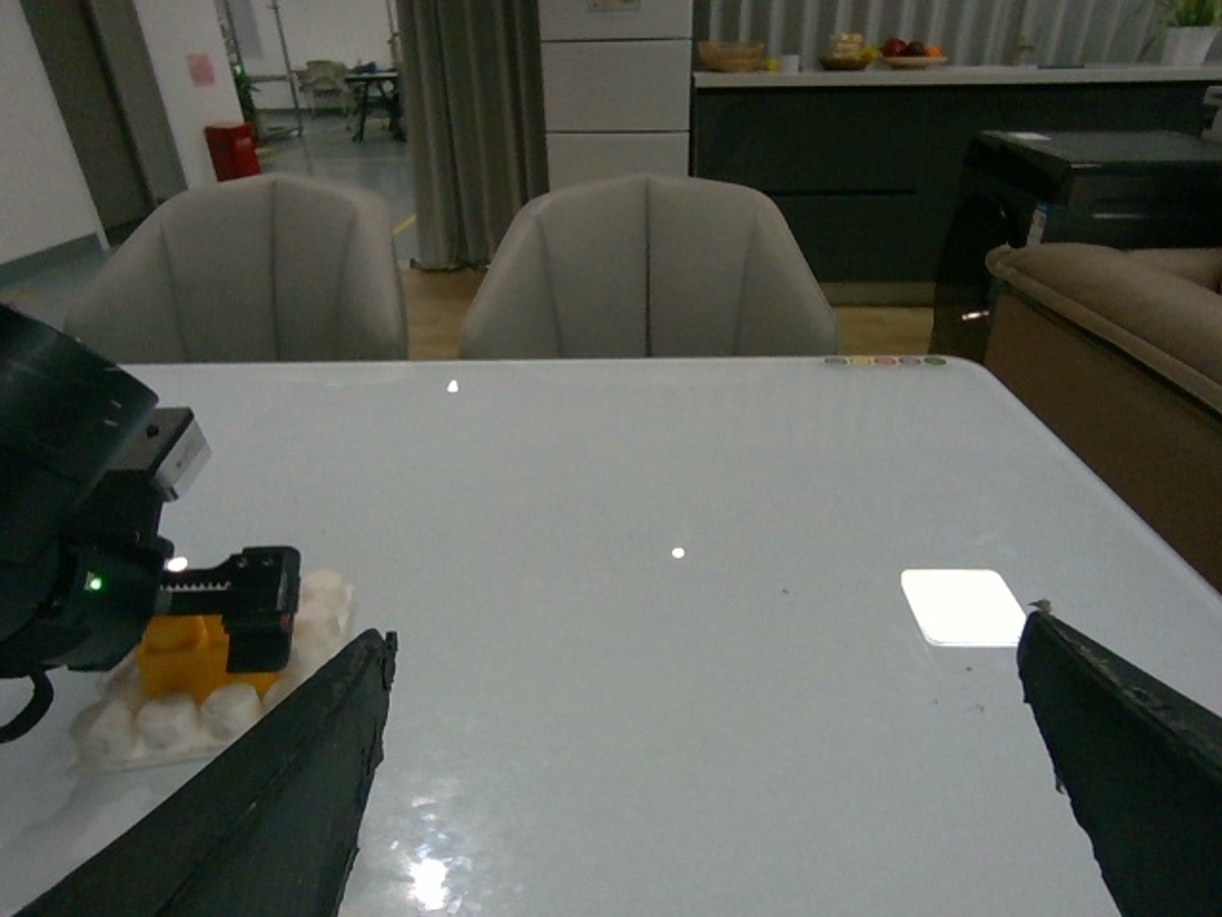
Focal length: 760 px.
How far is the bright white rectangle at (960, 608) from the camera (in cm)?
50.9
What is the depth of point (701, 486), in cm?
64.8
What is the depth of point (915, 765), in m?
0.396
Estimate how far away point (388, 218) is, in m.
0.997
